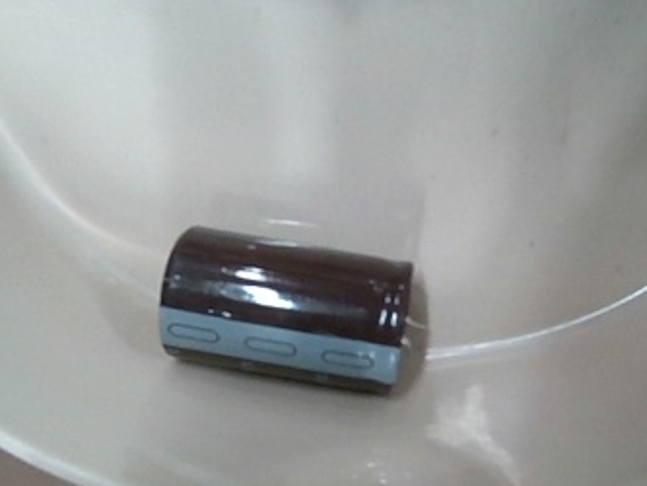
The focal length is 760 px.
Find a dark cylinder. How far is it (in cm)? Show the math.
Position in the image: (286, 310)
Opposite edges: (160, 288), (405, 330)
Span in the image = √((405 − 160)² + (330 − 288)²) = 249 px
Actual span ≈ 5.5 cm
Depth = focal length × actual span ÷ span in the image = 760 × 5.5 ÷ 249 = 16.8 cm
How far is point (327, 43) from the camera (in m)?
0.17
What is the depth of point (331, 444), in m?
0.17
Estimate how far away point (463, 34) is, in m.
0.17
